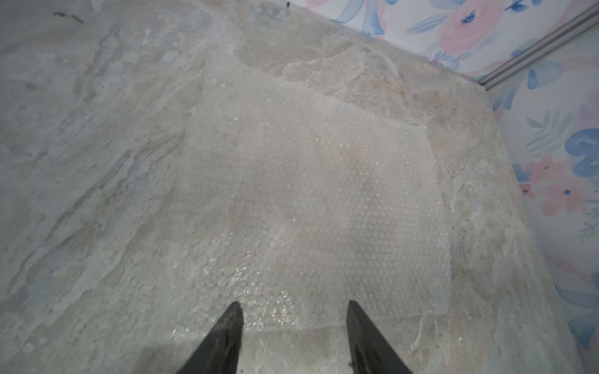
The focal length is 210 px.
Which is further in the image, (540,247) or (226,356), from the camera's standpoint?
(540,247)

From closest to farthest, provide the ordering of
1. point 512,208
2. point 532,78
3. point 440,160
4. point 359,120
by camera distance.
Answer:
point 359,120 → point 440,160 → point 512,208 → point 532,78

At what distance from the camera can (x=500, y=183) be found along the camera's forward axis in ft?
1.622

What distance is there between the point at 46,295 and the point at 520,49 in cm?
96.9

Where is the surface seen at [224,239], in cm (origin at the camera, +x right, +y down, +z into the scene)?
(-7.5, 4.9, 22.3)

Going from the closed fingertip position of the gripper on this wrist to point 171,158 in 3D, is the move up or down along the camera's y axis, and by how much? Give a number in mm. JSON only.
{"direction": "up", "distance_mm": 83}

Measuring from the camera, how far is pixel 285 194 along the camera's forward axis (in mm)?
264

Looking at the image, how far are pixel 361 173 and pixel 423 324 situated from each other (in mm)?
217

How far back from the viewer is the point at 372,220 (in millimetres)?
306

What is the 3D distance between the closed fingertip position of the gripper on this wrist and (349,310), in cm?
2.7

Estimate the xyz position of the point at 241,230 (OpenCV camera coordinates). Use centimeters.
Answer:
(-5.9, 4.1, 23.2)

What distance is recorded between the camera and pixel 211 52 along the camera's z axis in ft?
0.903

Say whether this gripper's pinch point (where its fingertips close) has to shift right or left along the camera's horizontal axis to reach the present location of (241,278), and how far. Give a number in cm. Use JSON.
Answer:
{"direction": "left", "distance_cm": 5.6}

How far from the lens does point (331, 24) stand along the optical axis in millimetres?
393

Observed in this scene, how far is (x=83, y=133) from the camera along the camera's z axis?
0.199 meters

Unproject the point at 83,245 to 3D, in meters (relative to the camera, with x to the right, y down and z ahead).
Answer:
(-0.181, 0.044, 0.179)

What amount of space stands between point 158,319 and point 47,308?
7.8 cm

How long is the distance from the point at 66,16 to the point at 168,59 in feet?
0.318

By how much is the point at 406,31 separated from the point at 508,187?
42.2cm

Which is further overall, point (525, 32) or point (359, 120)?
point (525, 32)

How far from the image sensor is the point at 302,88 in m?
0.321

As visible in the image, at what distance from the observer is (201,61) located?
0.876 feet

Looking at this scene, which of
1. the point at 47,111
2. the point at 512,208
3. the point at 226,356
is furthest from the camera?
the point at 512,208

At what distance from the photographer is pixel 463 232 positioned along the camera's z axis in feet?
1.271

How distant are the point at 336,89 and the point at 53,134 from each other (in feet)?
1.146

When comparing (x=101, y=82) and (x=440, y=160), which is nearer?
(x=101, y=82)

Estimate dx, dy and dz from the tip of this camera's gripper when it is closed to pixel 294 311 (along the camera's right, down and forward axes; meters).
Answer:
(-0.001, 0.075, 0.136)
